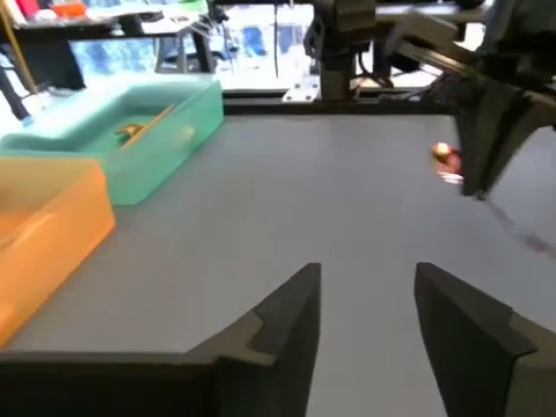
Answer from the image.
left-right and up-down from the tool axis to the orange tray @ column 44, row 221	left 0.234 m; down 0.050 m
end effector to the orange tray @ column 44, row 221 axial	0.171 m
